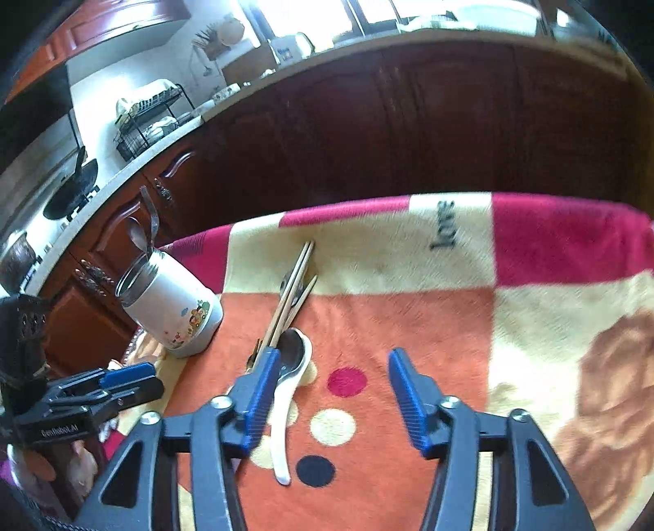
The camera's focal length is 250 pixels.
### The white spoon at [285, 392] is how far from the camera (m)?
0.209 m

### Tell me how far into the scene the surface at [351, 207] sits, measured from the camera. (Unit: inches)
10.6 in

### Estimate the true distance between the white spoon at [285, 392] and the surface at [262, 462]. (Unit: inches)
2.8 in

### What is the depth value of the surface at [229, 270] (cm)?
34.8 cm

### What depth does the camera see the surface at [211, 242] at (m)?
0.371 m

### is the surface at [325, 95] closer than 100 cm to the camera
Yes

